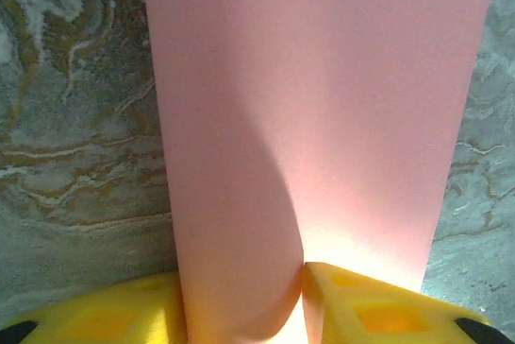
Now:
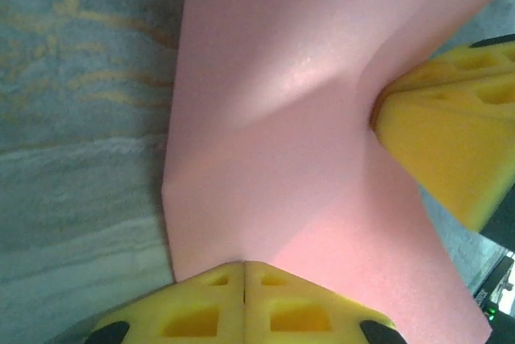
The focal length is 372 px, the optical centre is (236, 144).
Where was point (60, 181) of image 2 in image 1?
[130, 241]
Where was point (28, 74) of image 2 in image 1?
[112, 174]
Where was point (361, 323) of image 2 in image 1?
on the gripper
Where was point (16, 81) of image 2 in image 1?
[104, 179]
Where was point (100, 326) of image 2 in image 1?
on the gripper
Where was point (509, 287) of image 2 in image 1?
out of view
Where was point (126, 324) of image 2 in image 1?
on the gripper
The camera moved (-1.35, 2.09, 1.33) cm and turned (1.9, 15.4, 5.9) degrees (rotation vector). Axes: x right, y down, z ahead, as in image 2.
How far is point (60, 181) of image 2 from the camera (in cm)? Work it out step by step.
Same point in image 1: (130, 241)
Lens distortion: small
Corrected for the turn = (130, 241) rotated by (-1.9, -15.4, -5.9) degrees = (22, 284)
Shift in y = 284 − 181 = 103 px
Pixels from centre = 284 − 144 = 140 px
Depth = (focal length × move down − pixels from centre × move ahead) / shift = (372 × 2.09 − 140 × 1.33) / 103 = (777.48 − 186.2) / 103 = 591.28 / 103 = 5.7 cm
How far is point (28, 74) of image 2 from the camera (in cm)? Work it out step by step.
Same point in image 1: (112, 174)
Lens distortion: small
Corrected for the turn = (112, 174) rotated by (-1.9, -15.4, -5.9) degrees = (-9, 212)
Shift in y = 212 − 74 = 138 px
Pixels from centre = 212 − 144 = 68 px
Depth = (focal length × move down − pixels from centre × move ahead) / shift = (372 × 2.09 − 68 × 1.33) / 138 = (777.48 − 90.44) / 138 = 687.04 / 138 = 5.0 cm
